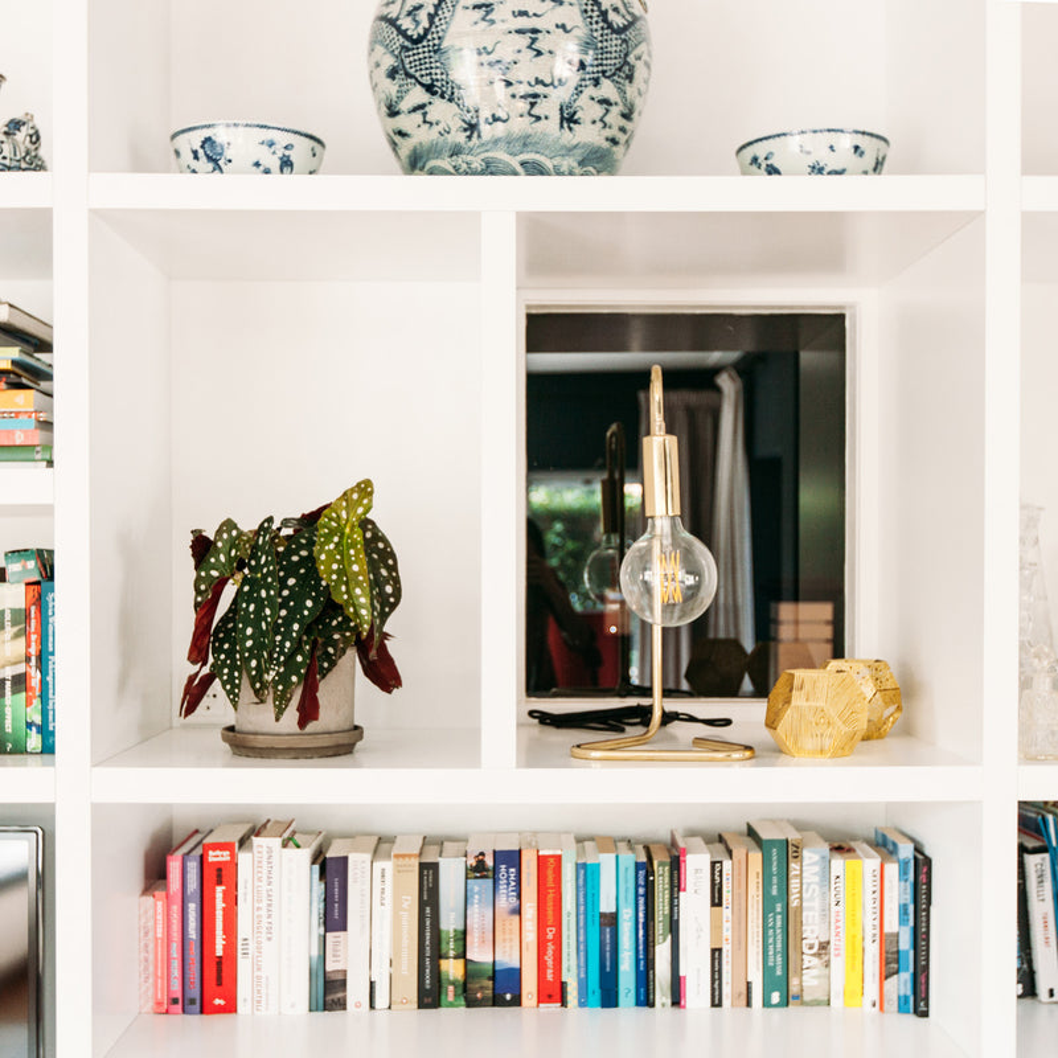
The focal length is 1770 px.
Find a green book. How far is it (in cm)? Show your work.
Pixel: (774, 907)
Edge pixels: (769, 819), (779, 1005)
Size in pixels = sqrt((779 - 769)**2 + (1005 - 819)**2) = 186 px
True size ~ 21.6 cm
Depth = focal length * true size / size in pixels = 1770 * 21.6 / 186 = 205.5 cm
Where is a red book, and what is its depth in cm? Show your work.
Pixel: (221, 915)
Edge pixels: (217, 1013), (225, 823)
Size in pixels = sqrt((225 - 217)**2 + (1013 - 823)**2) = 190 px
True size ~ 21.9 cm
Depth = focal length * true size / size in pixels = 1770 * 21.9 / 190 = 204.0 cm
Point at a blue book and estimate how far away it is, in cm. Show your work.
Pixel: (902, 910)
Edge pixels: (893, 827), (909, 1013)
Size in pixels = sqrt((909 - 893)**2 + (1013 - 827)**2) = 187 px
True size ~ 21.5 cm
Depth = focal length * true size / size in pixels = 1770 * 21.5 / 187 = 203.5 cm
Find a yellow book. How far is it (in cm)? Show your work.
Pixel: (853, 930)
Edge pixels: (853, 852), (853, 1005)
Size in pixels = 1005 - 852 = 153 px
True size ~ 17.7 cm
Depth = focal length * true size / size in pixels = 1770 * 17.7 / 153 = 204.8 cm
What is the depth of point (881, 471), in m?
2.187
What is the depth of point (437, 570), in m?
2.190
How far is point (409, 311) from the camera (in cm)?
219.1
